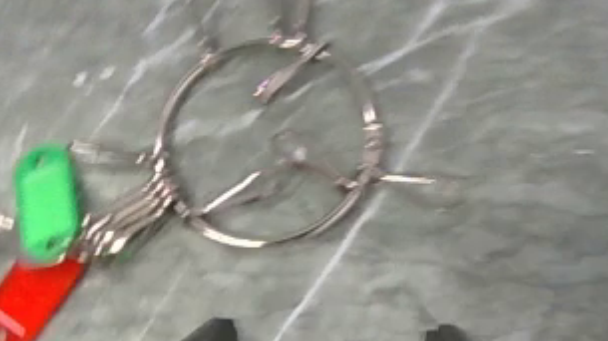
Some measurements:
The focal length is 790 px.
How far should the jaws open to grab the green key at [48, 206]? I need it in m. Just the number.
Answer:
0.023
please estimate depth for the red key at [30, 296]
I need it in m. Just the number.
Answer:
0.278
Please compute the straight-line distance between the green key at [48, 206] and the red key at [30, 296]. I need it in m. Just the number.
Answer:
0.033
